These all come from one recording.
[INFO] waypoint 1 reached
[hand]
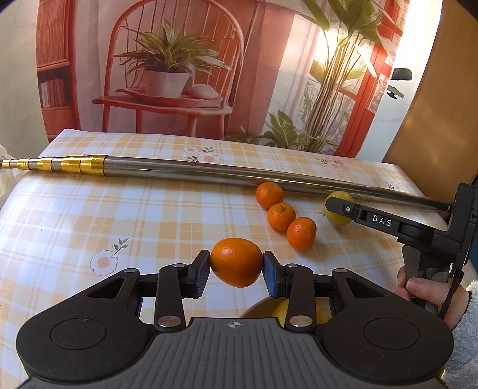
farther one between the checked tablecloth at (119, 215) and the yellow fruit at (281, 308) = The checked tablecloth
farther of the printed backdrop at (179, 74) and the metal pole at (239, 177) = The printed backdrop
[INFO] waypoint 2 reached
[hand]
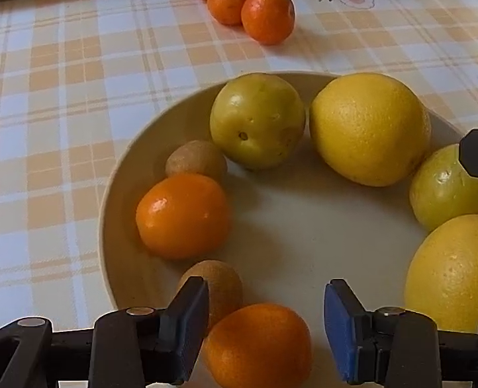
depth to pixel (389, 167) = 8.5 in
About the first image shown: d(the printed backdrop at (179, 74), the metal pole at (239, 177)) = 18.2 in
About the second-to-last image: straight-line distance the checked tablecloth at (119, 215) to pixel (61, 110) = 27.2 in
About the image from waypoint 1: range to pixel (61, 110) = 22.8 in
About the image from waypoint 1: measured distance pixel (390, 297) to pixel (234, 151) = 14.2 in
